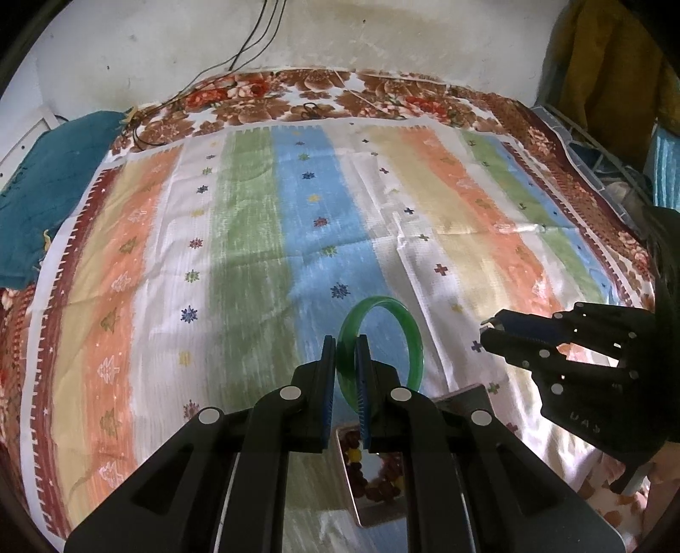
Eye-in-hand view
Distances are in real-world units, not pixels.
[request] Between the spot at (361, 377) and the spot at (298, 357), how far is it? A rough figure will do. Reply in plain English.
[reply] The actual distance between the spot at (298, 357) and the spot at (361, 377) is close to 19 centimeters.
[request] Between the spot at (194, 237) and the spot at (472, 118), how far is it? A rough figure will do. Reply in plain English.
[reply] The actual distance between the spot at (472, 118) and the spot at (194, 237) is close to 89 centimeters.
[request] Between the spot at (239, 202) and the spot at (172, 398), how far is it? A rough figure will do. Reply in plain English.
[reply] The actual distance between the spot at (172, 398) and the spot at (239, 202) is close to 30 centimeters.
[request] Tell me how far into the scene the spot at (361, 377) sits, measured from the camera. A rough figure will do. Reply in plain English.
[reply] In this image, the depth of the spot at (361, 377) is roughly 9 centimeters.
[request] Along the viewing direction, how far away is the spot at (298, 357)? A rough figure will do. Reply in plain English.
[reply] Looking through the camera, the spot at (298, 357) is about 27 centimeters away.
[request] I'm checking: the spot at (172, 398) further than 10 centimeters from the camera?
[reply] yes
